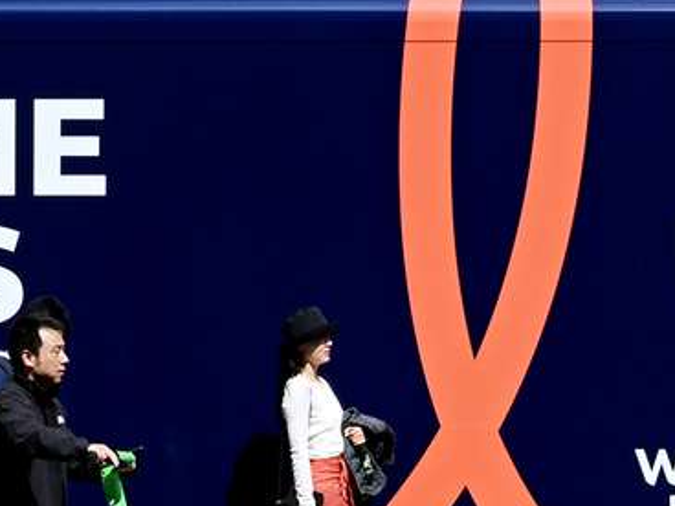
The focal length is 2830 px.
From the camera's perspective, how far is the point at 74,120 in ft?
38.9

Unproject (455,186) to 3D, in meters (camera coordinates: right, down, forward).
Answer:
(0.50, -0.28, 11.96)

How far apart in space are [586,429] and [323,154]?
5.22ft

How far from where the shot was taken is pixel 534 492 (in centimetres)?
1191

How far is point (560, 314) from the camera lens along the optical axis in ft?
39.2

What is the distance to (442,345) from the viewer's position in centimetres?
1194

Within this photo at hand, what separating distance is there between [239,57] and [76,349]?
1406 millimetres

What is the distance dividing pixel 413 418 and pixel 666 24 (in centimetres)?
197

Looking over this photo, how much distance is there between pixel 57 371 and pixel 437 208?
2286 mm

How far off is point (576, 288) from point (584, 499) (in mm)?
883

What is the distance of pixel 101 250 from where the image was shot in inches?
468

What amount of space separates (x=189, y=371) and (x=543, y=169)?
171 cm

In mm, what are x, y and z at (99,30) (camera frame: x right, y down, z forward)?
(-998, -937, 11878)

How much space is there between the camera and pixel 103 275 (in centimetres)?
1188

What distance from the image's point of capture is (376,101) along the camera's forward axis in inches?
470

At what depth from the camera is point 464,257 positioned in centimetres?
1196

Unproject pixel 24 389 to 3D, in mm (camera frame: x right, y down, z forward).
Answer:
(-1142, 500, 10316)

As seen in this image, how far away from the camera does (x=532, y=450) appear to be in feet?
39.1
